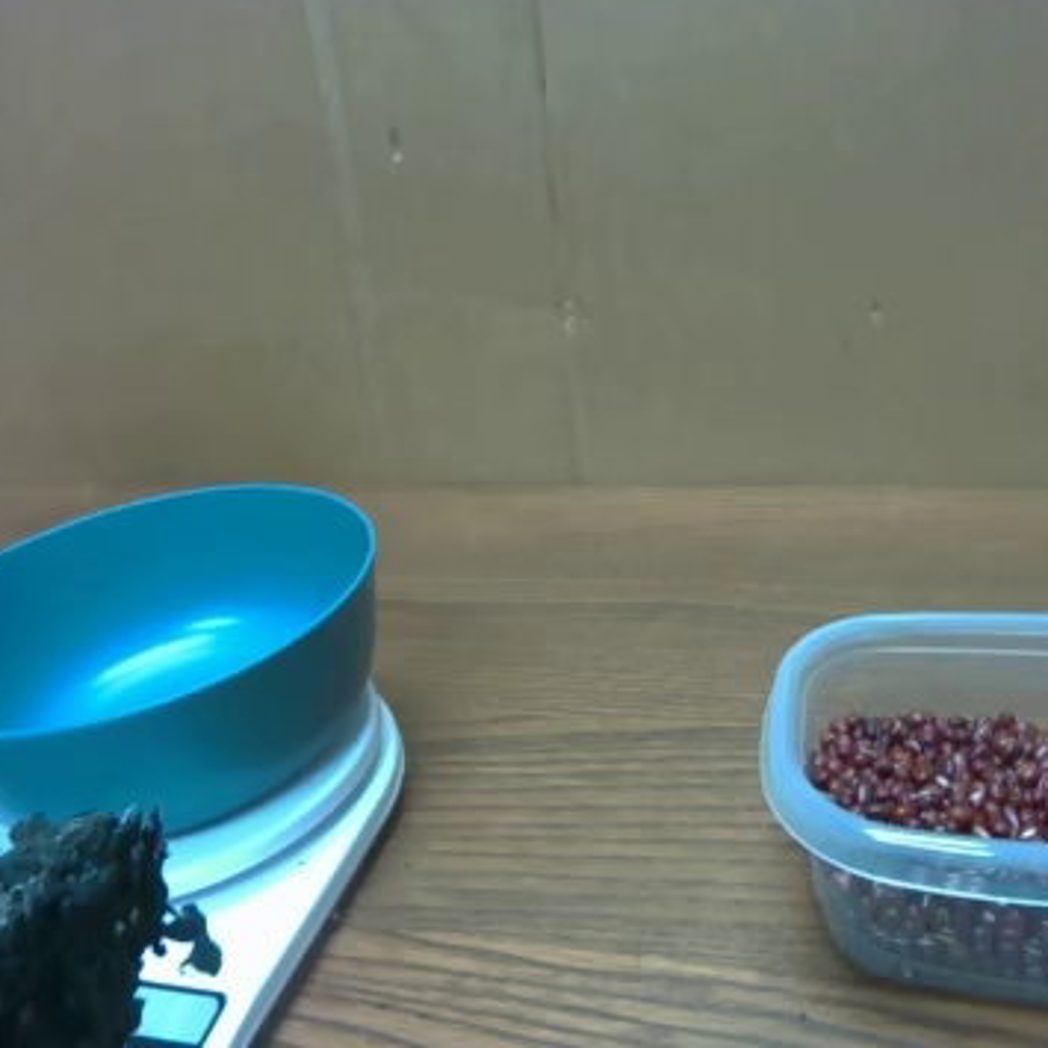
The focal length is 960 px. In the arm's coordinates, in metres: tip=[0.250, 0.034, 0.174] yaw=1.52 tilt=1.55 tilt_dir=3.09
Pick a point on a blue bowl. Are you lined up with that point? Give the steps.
Blue bowl: at (125, 668)
Where the gripper would land, going straight down: below the picture
Offset right in the picture ≈ -0.223 m
Offset up in the picture ≈ 0.257 m
Picture right, in the arm's axes = (cos(yaw), sin(yaw)) = (cos(1.52), sin(1.52)) = (0.051, 0.999)
Picture up, in the arm's axes = (-sin(yaw), cos(yaw)) = (-0.999, 0.051)
Move = offset right * picture right + offset up * picture up = -0.223 * (0.051, 0.999) + 0.257 * (-0.999, 0.051) = (-0.268, -0.210) m
Goal = tip + move = (0.250, 0.034) + (-0.268, -0.210) = (-0.018, -0.176) m
Distance to move = sqrt((-0.268)^2 + (-0.210)^2) = 0.340 m
Lined up (within 0.02 m)? 0.340 >= 0.02, so no
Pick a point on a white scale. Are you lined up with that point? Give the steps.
White scale: at (264, 869)
Where the gripper would land, going straight down: below the picture
Offset right in the picture ≈ -0.134 m
Offset up in the picture ≈ 0.162 m
Picture right, in the arm's axes = (cos(yaw), sin(yaw)) = (cos(1.52), sin(1.52)) = (0.051, 0.999)
Picture up, in the arm's axes = (-sin(yaw), cos(yaw)) = (-0.999, 0.051)
Move = offset right * picture right + offset up * picture up = -0.134 * (0.051, 0.999) + 0.162 * (-0.999, 0.051) = (-0.169, -0.126) m
Goal = tip + move = (0.250, 0.034) + (-0.169, -0.126) = (0.081, -0.092) m
Distance to move = sqrt((-0.169)^2 + (-0.126)^2) = 0.211 m
Lined up (within 0.02 m)? 0.211 >= 0.02, so no
